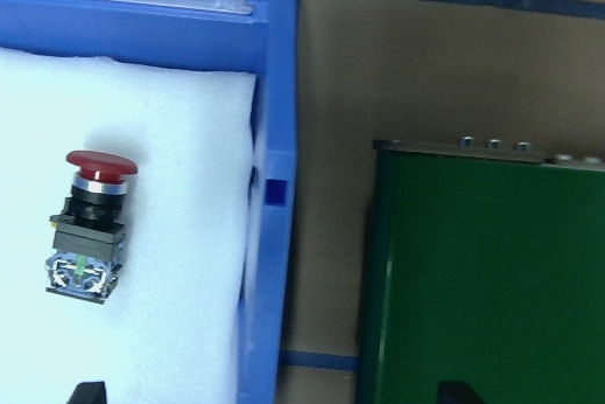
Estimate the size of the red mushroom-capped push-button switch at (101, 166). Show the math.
Actual size ≈ 3.7 cm
Edges: (68, 161), (136, 173)
Size in pixels = √((136 − 68)² + (173 − 161)²) = 69 px
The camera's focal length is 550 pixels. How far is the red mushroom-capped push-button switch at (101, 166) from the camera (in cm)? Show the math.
Depth = focal length × actual size / size in pixels = 550 × 3.7 / 69 = 29.5 cm
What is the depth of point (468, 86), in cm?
32.8
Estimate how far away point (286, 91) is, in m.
0.248
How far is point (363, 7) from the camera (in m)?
0.326
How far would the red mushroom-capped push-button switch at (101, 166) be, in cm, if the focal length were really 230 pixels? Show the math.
Depth = focal length × actual size / size in pixels = 230 × 3.7 / 69 = 12.3 cm
